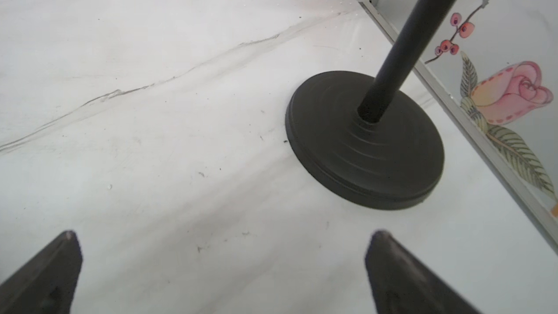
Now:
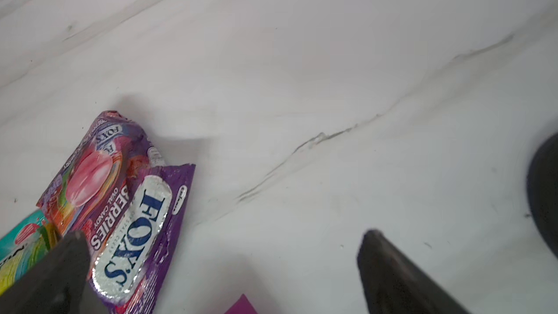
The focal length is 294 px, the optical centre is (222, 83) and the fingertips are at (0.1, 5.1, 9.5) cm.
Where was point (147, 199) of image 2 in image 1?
out of view
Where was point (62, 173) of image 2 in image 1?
out of view
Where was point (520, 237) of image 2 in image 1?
[279, 158]
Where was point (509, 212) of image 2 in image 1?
[272, 140]
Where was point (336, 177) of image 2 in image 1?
[122, 124]
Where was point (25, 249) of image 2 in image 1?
out of view
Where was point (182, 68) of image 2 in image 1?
out of view
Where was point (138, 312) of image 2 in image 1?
out of view
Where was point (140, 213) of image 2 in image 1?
out of view
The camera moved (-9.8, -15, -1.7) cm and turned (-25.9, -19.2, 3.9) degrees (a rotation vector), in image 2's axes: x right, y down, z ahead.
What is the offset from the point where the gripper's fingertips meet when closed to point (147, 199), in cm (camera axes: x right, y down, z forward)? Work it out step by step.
Same point in image 1: out of view, so can't triangulate
Depth ~ 24.3 cm
Right of the camera ~ -6.2 cm
Down from the camera ~ 9.0 cm
Offset = (right, down, depth) - fingertips = (-6.2, 9.0, 24.3) - (0.1, 5.1, 9.5) = (-6.3, 3.9, 14.8) cm
Between the fingers? no
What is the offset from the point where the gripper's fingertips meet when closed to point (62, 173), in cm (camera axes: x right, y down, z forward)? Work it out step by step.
Same point in image 1: out of view, so can't triangulate
Depth ~ 29.0 cm
Right of the camera ~ -15.7 cm
Down from the camera ~ 8.3 cm
Offset = (right, down, depth) - fingertips = (-15.7, 8.3, 29.0) - (0.1, 5.1, 9.5) = (-15.8, 3.2, 19.5) cm
Between the fingers? no
